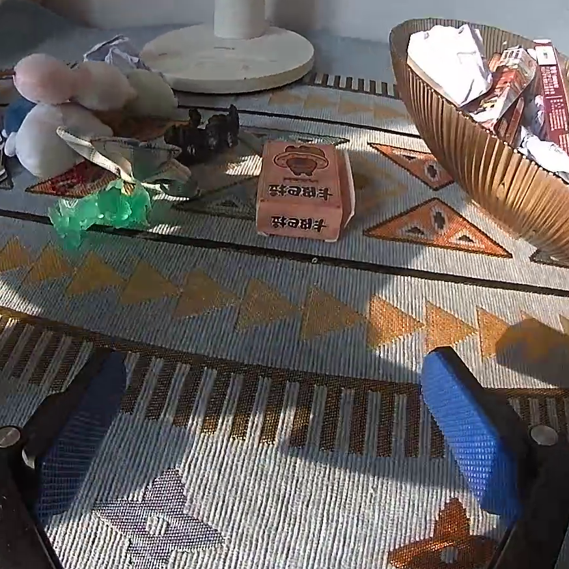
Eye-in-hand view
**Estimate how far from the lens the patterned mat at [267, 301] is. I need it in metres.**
About 0.168 m from the camera.

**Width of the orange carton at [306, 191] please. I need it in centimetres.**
Close to 4.6 cm.

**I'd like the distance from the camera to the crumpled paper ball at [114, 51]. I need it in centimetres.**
Maybe 25.5 cm.

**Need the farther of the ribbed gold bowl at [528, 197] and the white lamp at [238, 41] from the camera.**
My answer is the white lamp.

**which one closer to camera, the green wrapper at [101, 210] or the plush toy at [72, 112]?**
The nearer one is the green wrapper.

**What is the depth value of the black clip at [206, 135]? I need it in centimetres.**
Roughly 22.6 cm.

